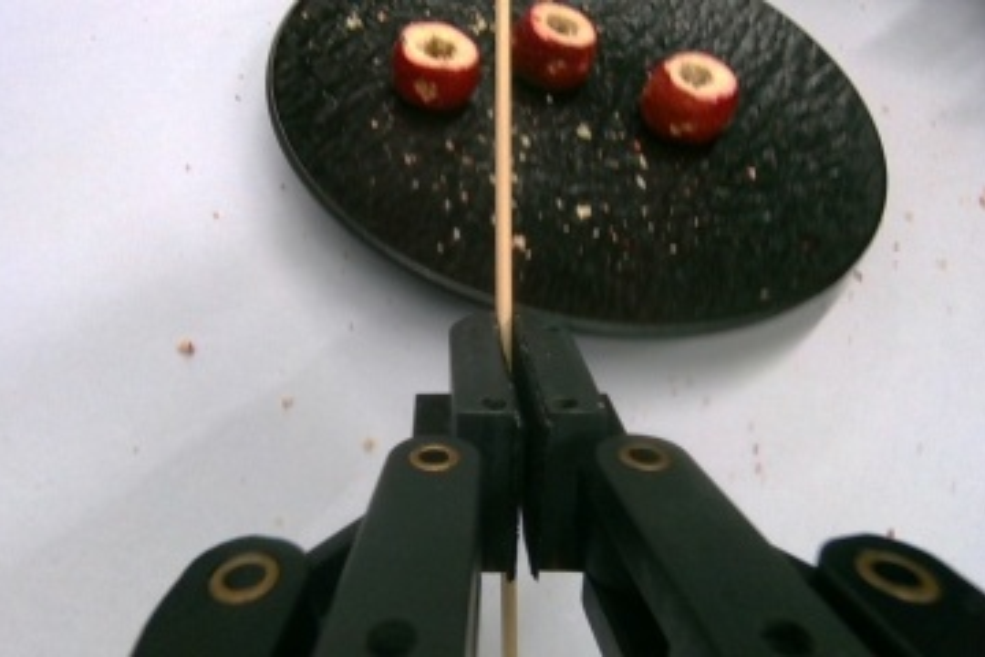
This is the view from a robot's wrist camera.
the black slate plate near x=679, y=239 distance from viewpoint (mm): 182
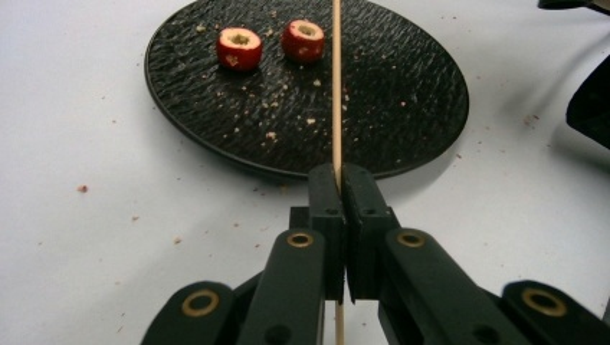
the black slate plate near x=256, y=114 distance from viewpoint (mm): 182
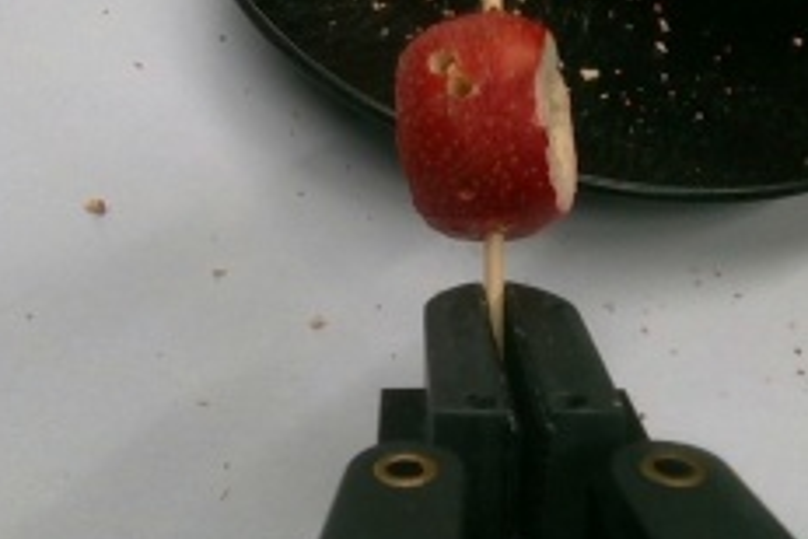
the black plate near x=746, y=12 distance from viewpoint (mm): 218
